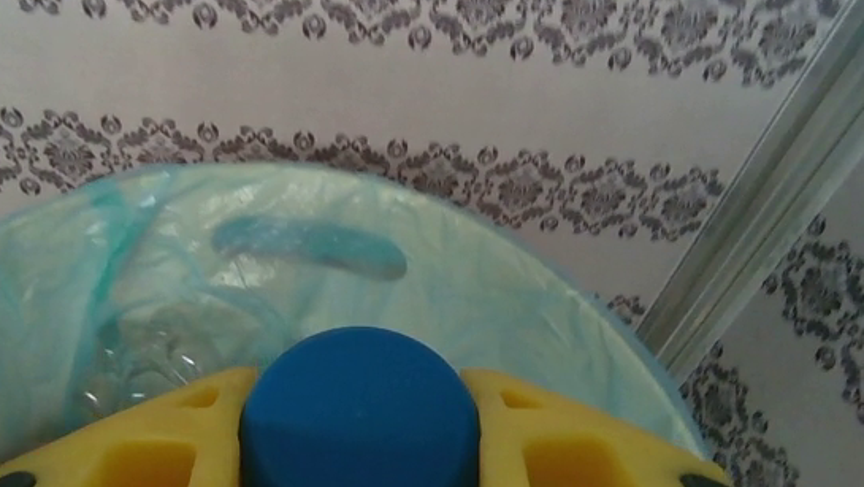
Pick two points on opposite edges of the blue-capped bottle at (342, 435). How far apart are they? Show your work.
Actual span ≈ 2.9 cm
Edge pixels: (241, 435), (477, 435)
Apparent span = 477 − 241 = 236 px
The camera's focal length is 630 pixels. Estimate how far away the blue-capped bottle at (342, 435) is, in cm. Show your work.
Distance = focal length × actual span ÷ apparent span = 630 × 2.9 ÷ 236 = 7.7 cm
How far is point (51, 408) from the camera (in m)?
0.25
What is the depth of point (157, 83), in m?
0.37
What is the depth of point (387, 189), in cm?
26.3
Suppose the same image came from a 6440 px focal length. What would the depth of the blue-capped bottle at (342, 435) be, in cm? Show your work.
Distance = focal length × actual span ÷ apparent span = 6440 × 2.9 ÷ 236 = 79.1 cm
